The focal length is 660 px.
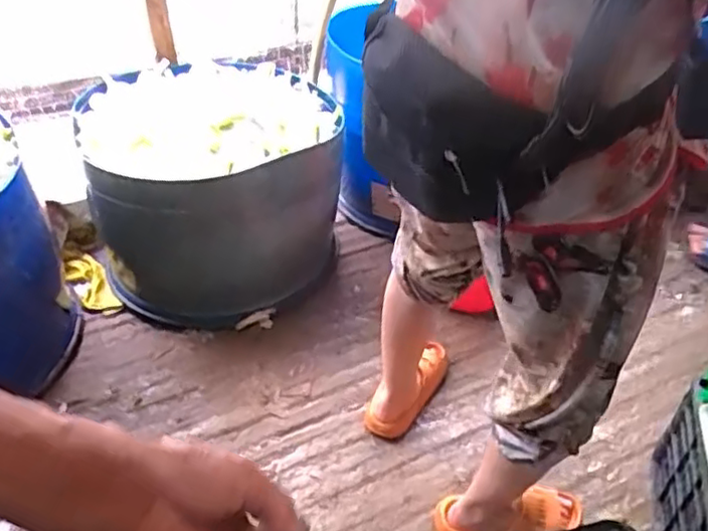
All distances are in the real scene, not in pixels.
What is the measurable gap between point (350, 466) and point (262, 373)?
0.266 m

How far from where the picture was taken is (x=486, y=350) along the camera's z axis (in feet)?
4.655

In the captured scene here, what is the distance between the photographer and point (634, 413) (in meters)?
1.327

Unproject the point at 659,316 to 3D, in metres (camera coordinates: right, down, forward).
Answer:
(0.717, 0.119, 1.557)

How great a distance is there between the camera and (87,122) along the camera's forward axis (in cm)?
148.7

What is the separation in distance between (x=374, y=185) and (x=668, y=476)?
88.3 cm

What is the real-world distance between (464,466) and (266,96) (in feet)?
2.936

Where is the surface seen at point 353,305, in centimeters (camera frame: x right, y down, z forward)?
(-0.1, 9.1, 152.3)

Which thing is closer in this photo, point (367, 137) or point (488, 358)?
point (367, 137)

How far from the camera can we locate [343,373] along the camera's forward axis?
135.3 centimetres

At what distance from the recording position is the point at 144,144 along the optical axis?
4.806 ft

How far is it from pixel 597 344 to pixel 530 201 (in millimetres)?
215

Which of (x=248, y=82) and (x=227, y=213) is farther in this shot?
(x=248, y=82)

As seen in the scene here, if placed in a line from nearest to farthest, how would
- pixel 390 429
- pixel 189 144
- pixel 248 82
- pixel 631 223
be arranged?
1. pixel 631 223
2. pixel 390 429
3. pixel 189 144
4. pixel 248 82

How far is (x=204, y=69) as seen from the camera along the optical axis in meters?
1.592

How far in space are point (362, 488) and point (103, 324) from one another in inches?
26.90

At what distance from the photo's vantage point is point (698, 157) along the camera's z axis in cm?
63.4

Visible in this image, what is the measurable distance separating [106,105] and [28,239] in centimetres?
45.5

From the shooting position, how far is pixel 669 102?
0.608 metres

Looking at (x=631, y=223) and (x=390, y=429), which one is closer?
(x=631, y=223)

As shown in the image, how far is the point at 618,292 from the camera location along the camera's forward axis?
690mm

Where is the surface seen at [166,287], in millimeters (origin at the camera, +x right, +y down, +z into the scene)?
(-394, 45, 1392)

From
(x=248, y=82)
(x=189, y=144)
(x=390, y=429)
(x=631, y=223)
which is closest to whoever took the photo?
(x=631, y=223)
